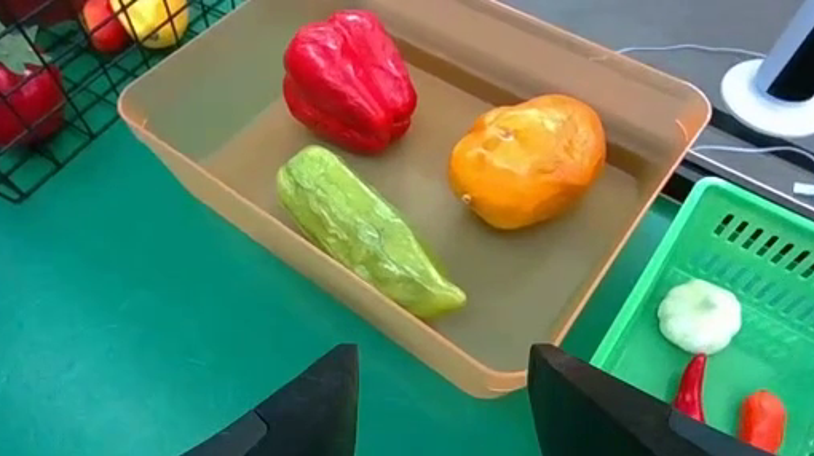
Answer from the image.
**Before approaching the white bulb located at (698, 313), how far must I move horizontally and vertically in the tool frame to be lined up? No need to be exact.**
Shift 13 centimetres to the right and 4 centimetres down.

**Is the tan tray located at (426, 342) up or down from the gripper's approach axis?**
For pointing at the tan tray located at (426, 342), the required vertical shift in the gripper's own frame is down.

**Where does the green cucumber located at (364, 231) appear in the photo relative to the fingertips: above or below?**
In the photo, the green cucumber located at (364, 231) is above the fingertips.

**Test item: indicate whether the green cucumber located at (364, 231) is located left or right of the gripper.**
left

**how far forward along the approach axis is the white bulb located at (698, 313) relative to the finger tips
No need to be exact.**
13 centimetres in the pointing direction.

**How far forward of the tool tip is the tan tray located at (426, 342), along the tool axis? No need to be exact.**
Estimated 10 centimetres.

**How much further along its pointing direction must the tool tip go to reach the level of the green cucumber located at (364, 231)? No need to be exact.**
15 centimetres.

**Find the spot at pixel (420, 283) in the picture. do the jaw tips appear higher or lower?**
In the picture, the jaw tips appear lower than the spot at pixel (420, 283).

